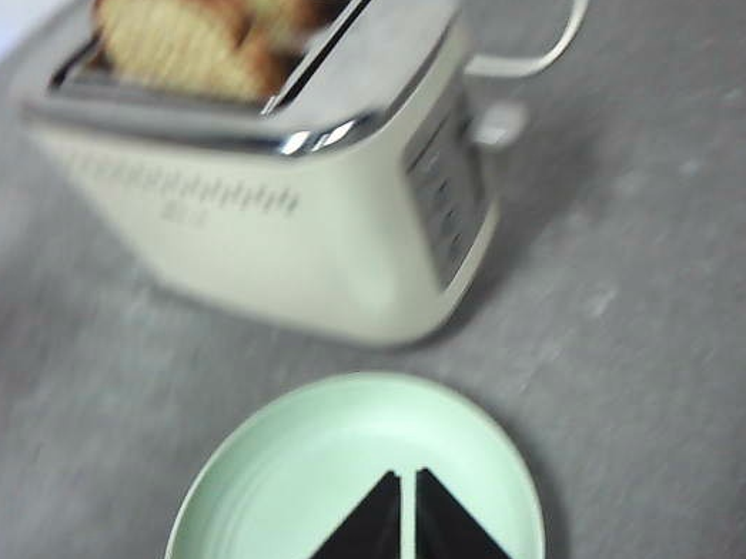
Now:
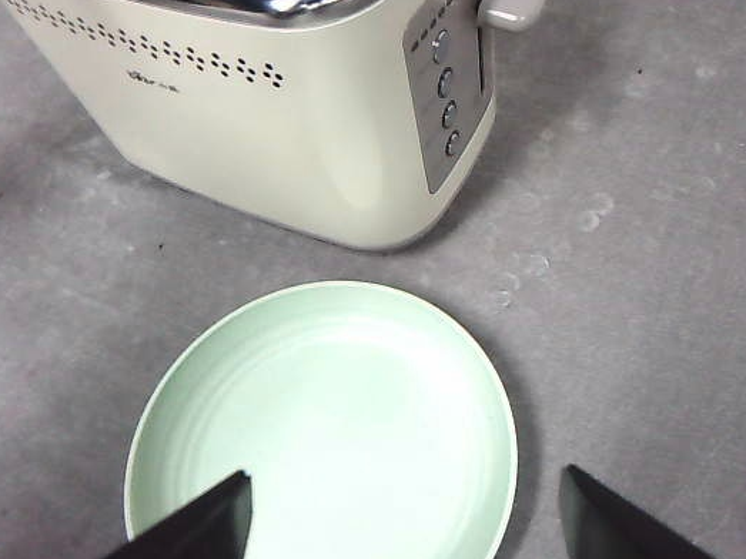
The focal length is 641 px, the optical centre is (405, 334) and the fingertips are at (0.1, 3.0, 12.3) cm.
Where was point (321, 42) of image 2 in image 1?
[327, 174]
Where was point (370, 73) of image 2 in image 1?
[372, 195]
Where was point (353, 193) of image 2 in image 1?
[368, 297]
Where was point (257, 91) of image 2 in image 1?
[275, 218]
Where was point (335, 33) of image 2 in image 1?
[339, 166]
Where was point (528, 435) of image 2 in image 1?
[554, 516]
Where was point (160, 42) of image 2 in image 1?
[190, 182]
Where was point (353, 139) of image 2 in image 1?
[363, 250]
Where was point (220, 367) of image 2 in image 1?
[251, 463]
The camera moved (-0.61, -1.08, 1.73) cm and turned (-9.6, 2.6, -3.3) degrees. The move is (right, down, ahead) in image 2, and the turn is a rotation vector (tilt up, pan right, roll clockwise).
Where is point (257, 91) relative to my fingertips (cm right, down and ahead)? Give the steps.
In image 1: (275, 218)
Lens distortion: small
Without the rotation = (275, 218) rotated by (9.6, -2.6, 3.3) degrees = (248, 92)
Parallax in x = 248 - 257 = -9 px, too small to triangulate
Estimated depth ≈ 28.8 cm
Right of the camera = (x - centre x) · depth / focal length = (257 - 405) · 28.8 / 641 = -6.6 cm
Down from the camera = (y - centre y) · depth / focal length = (91 - 334) · 28.8 / 641 = -10.9 cm
From the fingertips = (right, down, depth) - fingertips = (-6.6, -10.9, 28.8) - (0.1, 3.0, 12.3) = (-6.7, -13.9, 16.5) cm
Between the fingers? no
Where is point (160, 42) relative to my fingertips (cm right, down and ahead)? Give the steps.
In image 1: (190, 182)
Lens distortion: small
Without the rotation = (190, 182) rotated by (9.6, -2.6, 3.3) degrees = (156, 45)
Parallax in x = 156 - 160 = -4 px, too small to triangulate
Estimated depth ≈ 28.8 cm
Right of the camera ≈ -10.9 cm
Down from the camera ≈ -13.0 cm
From the fingertips = (right, down, depth) - fingertips = (-10.9, -13.0, 28.8) - (0.1, 3.0, 12.3) = (-11.0, -16.0, 16.5) cm
Between the fingers? no
